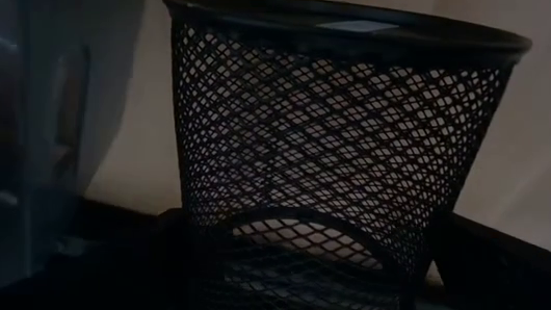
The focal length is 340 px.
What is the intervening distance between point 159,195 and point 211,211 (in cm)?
12.0

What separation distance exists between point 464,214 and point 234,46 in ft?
0.57

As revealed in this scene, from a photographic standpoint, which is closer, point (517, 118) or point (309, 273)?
point (309, 273)

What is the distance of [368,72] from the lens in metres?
0.06

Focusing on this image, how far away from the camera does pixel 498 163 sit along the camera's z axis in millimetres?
163

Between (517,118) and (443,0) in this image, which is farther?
(517,118)

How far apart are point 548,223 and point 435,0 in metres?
0.15

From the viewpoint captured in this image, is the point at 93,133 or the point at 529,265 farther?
the point at 93,133

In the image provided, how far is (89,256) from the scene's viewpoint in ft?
0.24

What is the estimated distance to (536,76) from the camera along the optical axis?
0.14 metres

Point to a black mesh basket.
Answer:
(336, 156)

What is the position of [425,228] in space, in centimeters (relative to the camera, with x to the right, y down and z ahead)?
(3.7, 1.8, 8.1)

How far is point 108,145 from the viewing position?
173 mm

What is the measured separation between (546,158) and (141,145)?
20.0 centimetres

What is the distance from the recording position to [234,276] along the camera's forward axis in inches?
3.27

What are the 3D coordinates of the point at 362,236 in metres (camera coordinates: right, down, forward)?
(0.020, 0.019, 0.076)

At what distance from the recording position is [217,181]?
0.08 meters

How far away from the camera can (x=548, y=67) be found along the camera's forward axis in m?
0.14
